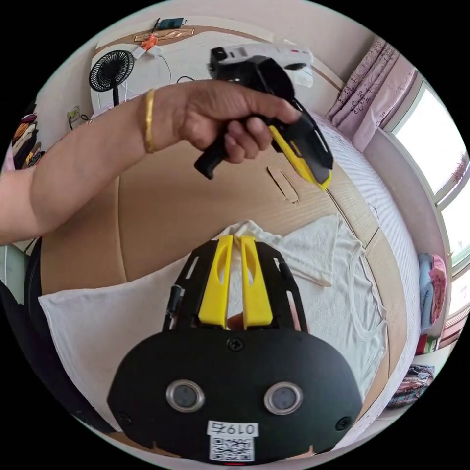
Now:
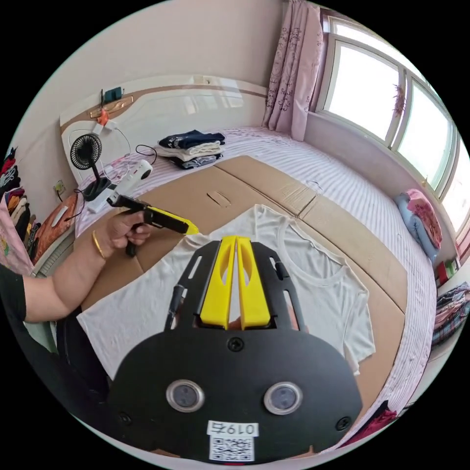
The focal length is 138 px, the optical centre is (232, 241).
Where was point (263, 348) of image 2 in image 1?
on the gripper
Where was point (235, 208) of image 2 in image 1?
[306, 208]
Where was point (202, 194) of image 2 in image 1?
[261, 167]
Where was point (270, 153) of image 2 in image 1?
[336, 151]
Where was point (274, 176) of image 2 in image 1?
[345, 182]
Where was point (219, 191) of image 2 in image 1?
[287, 172]
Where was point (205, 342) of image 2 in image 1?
on the gripper
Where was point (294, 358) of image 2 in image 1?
on the gripper
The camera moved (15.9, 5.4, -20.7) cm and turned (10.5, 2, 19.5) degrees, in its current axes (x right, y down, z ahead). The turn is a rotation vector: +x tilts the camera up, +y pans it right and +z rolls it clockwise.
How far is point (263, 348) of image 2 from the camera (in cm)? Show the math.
In image 1: it moves with the camera, so can't triangulate
Depth ≈ 4.4 cm
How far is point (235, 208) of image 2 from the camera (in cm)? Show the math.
In image 1: (306, 208)
Lens distortion: too large to triangulate
Depth ≈ 59.7 cm
